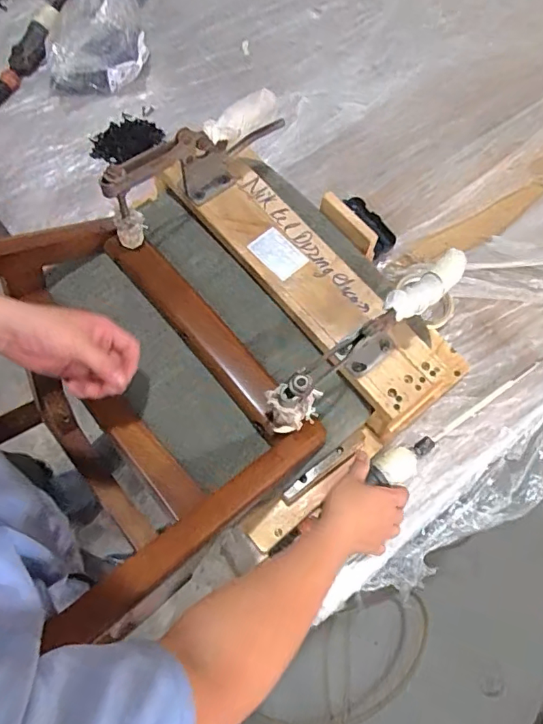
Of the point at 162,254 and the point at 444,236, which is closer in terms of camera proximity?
the point at 162,254

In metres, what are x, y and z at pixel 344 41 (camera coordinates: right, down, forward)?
(0.139, -0.608, 0.945)

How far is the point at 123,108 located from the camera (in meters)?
0.868

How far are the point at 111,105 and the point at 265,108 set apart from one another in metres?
0.389

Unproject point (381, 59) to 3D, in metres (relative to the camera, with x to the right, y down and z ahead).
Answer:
(0.202, -0.556, 0.917)

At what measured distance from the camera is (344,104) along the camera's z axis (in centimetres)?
89.5

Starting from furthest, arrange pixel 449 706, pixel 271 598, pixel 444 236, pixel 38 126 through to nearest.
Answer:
pixel 449 706 → pixel 38 126 → pixel 444 236 → pixel 271 598

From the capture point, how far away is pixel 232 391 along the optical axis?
0.623m

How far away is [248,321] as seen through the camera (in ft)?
2.130

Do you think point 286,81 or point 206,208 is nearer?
point 206,208

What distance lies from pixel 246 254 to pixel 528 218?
478 mm

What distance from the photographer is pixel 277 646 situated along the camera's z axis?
39.7 cm

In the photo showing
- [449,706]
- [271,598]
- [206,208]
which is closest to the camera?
[271,598]

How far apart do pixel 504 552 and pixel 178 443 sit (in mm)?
1196

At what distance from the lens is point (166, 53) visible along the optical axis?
35.83 inches

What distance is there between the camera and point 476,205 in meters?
0.825

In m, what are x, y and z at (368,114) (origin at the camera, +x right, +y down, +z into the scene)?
(0.175, -0.447, 0.900)

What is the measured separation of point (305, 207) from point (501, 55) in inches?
23.57

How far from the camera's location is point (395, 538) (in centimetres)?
64.3

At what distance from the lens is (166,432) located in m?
0.606

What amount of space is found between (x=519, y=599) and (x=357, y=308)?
1.127 metres

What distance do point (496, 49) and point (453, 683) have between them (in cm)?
148.4

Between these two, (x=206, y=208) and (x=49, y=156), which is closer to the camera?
(x=206, y=208)
